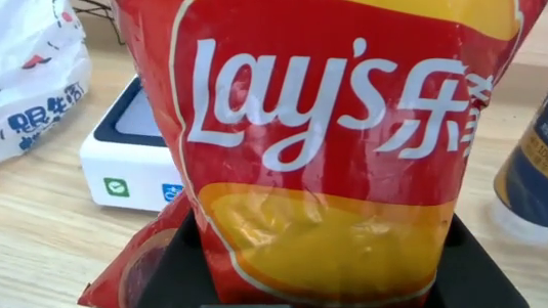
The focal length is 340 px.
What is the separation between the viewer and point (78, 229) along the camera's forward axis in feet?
0.845

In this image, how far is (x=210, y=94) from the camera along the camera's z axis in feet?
0.190

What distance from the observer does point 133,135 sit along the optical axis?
0.252 m

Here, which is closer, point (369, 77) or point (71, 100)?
point (369, 77)

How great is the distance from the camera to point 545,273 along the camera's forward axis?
0.731ft

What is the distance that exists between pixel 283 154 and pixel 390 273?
0.032 metres

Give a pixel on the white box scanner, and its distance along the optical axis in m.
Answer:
(129,150), 0.242 m

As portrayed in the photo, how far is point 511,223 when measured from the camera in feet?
0.777

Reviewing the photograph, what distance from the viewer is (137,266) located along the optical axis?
0.348 ft

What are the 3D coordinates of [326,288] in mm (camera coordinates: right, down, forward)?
(10, 26, 64)

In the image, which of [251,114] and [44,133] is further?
[44,133]

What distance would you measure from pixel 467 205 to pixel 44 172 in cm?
37.1

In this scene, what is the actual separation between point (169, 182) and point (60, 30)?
238 millimetres

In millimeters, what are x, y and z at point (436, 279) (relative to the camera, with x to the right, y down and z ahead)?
(36, 27, 71)

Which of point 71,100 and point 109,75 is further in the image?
point 109,75

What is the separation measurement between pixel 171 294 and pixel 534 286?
0.253 m

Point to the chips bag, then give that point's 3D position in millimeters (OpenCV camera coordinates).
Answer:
(319, 160), at (8, 1, 58)

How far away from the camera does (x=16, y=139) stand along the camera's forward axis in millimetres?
315

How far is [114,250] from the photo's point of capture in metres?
0.243
